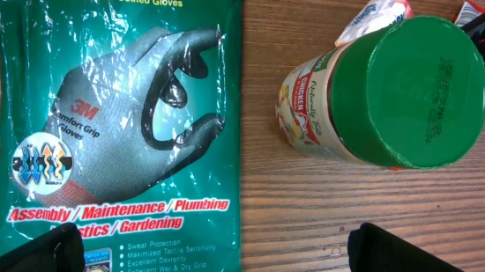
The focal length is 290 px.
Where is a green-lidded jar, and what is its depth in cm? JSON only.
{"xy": [383, 102], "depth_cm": 11.6}
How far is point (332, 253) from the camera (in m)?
0.206
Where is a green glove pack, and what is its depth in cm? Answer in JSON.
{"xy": [120, 45], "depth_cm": 15.5}
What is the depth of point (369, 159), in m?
0.129
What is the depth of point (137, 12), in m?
0.156
